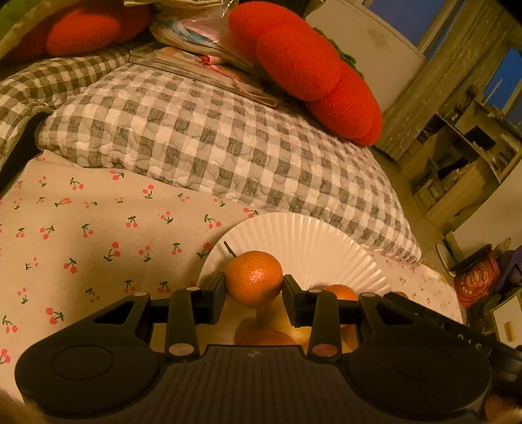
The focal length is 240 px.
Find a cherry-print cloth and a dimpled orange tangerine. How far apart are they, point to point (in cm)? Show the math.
Cherry-print cloth: at (85, 237), depth ≈ 17.2 cm
Dimpled orange tangerine: at (254, 274), depth ≈ 13.2 cm
Offset in the image plane ≈ 14.5 cm
Depth offset = 17.2 - 13.2 = 4.0 cm
Distance = √(offset in the image plane² + depth offset²) = √(14.5² + 4.0²) = 15.0 cm
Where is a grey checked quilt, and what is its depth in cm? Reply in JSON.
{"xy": [180, 131], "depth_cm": 22.5}
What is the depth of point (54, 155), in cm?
19.7
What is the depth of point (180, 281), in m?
0.191
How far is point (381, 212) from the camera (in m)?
0.313
